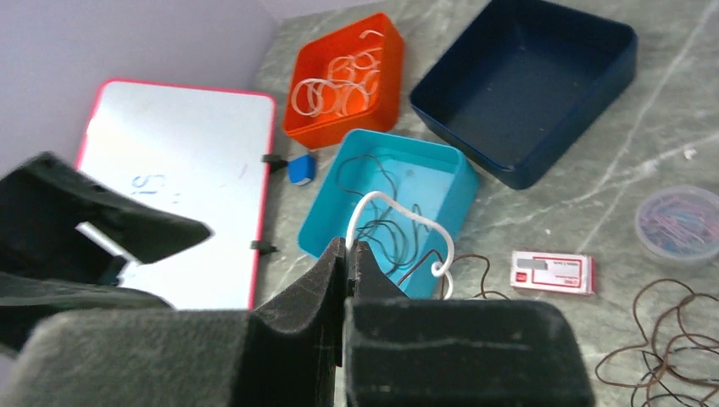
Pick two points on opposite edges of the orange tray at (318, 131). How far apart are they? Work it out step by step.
Actual size: about 20.0 cm
Edges: (287, 97), (402, 66)
Size in pixels = sqrt((402 - 287)^2 + (97 - 66)^2) = 119 px
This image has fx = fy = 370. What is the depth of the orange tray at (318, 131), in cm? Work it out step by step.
Depth = focal length * actual size / size in pixels = 370 * 20.0 / 119 = 62.2 cm
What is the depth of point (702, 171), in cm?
32.9
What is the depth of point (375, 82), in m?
0.596
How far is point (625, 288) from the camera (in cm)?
32.9
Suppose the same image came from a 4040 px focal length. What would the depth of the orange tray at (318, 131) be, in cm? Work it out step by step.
Depth = focal length * actual size / size in pixels = 4040 * 20.0 / 119 = 679.0 cm
